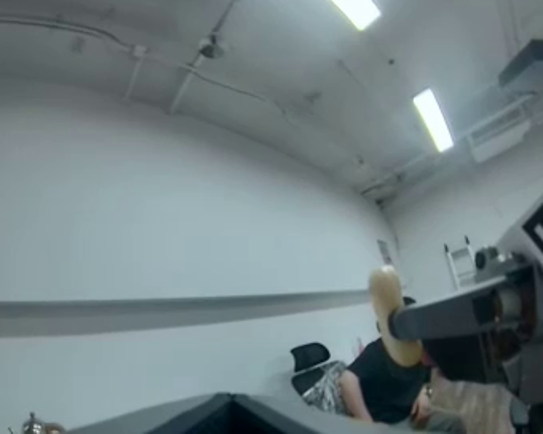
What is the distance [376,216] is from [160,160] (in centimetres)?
313.8

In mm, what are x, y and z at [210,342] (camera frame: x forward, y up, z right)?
(1164, -679, -324)

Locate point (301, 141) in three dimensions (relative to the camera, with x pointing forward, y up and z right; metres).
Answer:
(2.431, 0.736, 0.292)

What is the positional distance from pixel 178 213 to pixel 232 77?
1.214 metres

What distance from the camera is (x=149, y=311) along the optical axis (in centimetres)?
103.0

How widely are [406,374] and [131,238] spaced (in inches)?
56.12

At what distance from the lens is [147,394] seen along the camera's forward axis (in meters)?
0.813

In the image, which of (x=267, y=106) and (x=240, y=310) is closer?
(x=240, y=310)

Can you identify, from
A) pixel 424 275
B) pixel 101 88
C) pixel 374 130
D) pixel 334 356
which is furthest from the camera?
pixel 424 275

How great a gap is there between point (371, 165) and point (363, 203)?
622 millimetres

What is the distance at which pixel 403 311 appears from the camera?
17.0cm

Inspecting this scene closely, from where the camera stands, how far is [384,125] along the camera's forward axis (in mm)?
2647

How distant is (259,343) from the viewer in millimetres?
1373

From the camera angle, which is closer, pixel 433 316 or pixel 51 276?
pixel 433 316

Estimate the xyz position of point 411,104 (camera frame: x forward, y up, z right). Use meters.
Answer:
(2.441, 1.205, 1.449)

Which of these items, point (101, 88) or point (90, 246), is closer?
point (90, 246)

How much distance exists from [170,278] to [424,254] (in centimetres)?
361.6

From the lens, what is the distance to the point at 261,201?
1857mm

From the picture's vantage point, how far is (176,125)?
5.516 ft

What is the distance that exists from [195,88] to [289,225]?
49.00 inches

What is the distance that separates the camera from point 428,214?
345.9 cm

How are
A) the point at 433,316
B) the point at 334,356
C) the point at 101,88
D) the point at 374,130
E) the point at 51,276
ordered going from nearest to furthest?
the point at 433,316 → the point at 51,276 → the point at 101,88 → the point at 334,356 → the point at 374,130

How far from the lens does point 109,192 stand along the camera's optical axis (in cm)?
108.2
